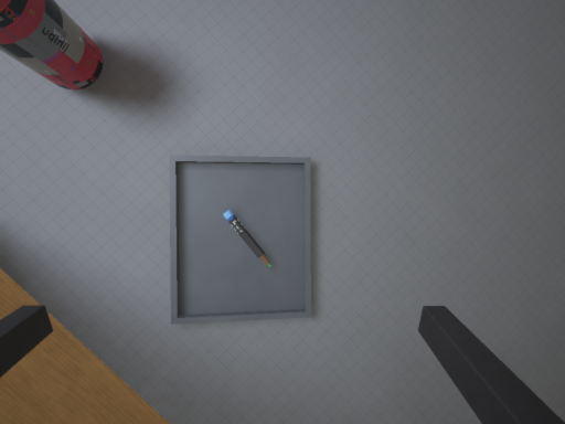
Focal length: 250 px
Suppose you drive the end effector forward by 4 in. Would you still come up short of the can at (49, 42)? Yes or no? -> yes
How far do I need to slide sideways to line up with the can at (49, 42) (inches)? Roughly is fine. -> 8 in to the left, more or less.
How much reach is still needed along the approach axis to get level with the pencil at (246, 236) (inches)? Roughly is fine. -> Approximately 9 in.
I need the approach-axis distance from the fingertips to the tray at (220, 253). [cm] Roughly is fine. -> Something like 22 cm.
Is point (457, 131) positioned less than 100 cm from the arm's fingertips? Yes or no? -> yes
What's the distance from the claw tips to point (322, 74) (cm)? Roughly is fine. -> approx 33 cm
